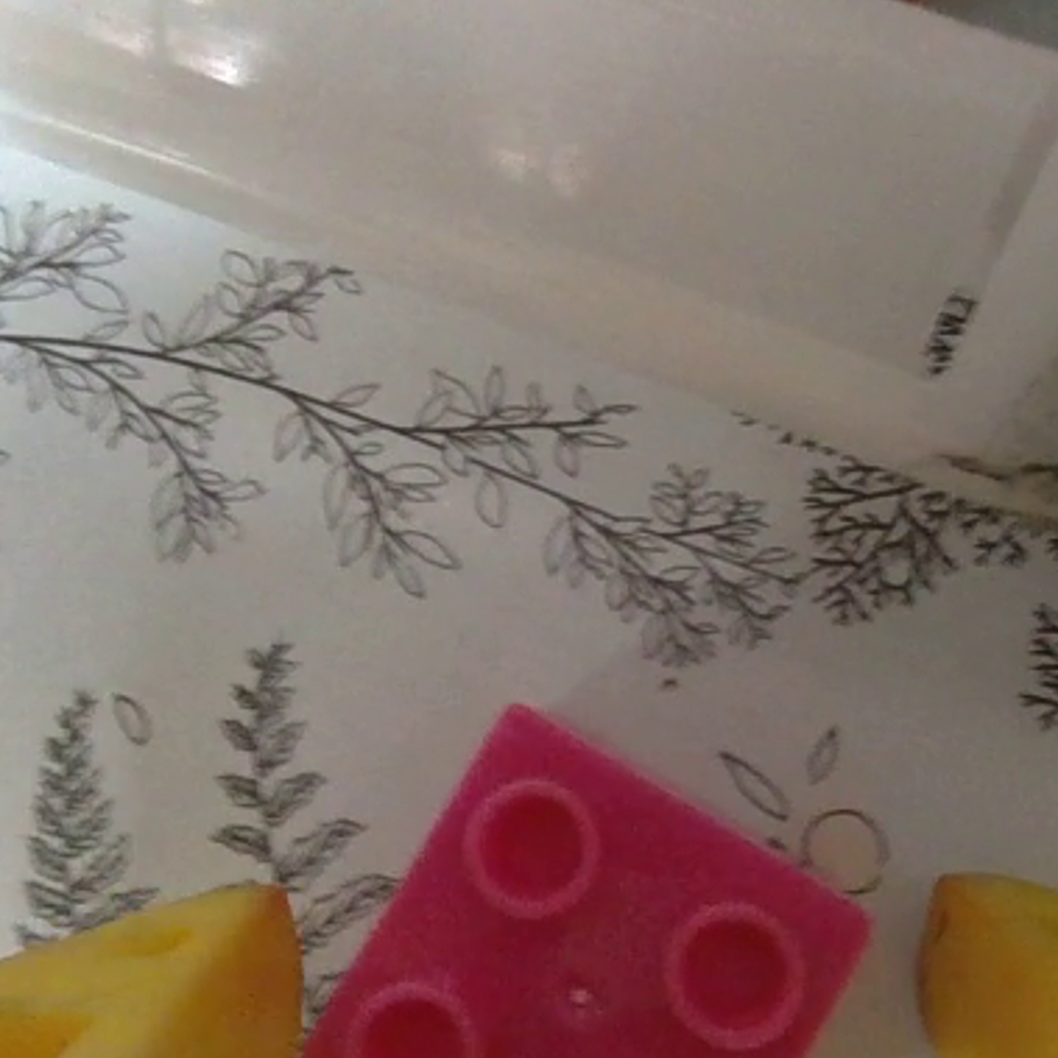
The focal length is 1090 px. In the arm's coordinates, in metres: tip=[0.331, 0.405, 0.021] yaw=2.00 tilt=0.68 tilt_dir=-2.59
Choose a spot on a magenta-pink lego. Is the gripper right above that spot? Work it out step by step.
Magenta-pink lego: pixel (590, 986)
Going straight down, the gripper lands at: (616, 939)
Offset right in the image ≈ 0.000 m
Offset up in the image ≈ -0.001 m
Image right, in the arm's axes = (cos(yaw), sin(yaw)) = (cos(2.00), sin(2.00)) = (-0.416, 0.909)
Image up, in the arm's axes = (-sin(yaw), cos(yaw)) = (-0.909, -0.416)
Move = offset right · image right + offset up · image up = 0.000 · (-0.416, 0.909) + (-0.001) · (-0.909, -0.416) = (0.001, 0.000) m
Target = tip + move = (0.331, 0.405) + (0.001, 0.000) = (0.332, 0.405) m
Length of the move = √(0.001² + 0.000²) = 0.001 m
Lined up (within 0.02 m)? 0.001 < 0.02, so yes
